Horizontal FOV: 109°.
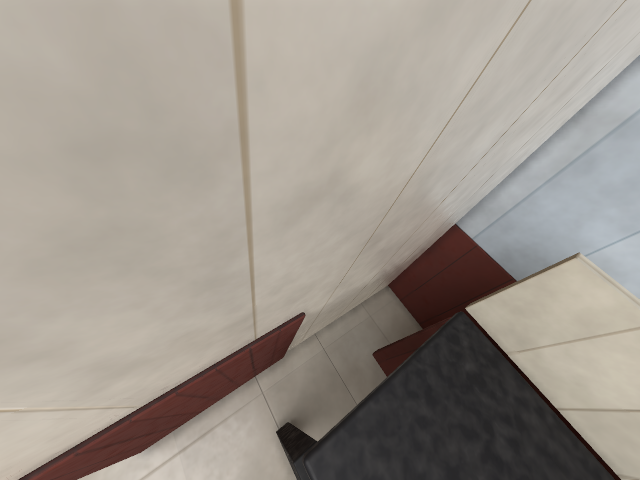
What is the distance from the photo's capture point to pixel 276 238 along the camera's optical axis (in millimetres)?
309

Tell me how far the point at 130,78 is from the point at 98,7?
0.99 inches

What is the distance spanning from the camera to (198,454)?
1170mm

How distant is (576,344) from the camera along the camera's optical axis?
67.8 cm

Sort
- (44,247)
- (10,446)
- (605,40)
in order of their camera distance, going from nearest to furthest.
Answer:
(44,247), (10,446), (605,40)

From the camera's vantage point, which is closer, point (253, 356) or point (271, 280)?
point (271, 280)

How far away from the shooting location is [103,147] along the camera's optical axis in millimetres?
127

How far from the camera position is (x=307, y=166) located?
0.765 ft

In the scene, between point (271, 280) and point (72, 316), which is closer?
point (72, 316)

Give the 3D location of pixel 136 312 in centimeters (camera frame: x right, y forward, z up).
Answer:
(-20.7, 26.1, -8.2)

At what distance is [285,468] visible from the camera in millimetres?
1208

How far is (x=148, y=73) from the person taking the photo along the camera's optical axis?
114 millimetres

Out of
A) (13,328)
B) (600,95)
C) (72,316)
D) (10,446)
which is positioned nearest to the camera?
(13,328)

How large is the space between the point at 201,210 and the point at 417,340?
1211mm

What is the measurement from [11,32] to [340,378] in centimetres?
173.4

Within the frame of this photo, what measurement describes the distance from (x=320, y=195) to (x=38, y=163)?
22.4 cm

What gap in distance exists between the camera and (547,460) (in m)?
0.703

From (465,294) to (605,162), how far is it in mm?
854

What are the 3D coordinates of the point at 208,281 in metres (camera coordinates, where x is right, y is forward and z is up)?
(-0.143, 0.296, -0.053)

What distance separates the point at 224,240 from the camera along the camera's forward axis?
250 millimetres

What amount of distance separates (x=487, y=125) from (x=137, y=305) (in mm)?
603

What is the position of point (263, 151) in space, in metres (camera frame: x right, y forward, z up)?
(-0.046, 0.189, 0.072)

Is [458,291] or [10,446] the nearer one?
[10,446]
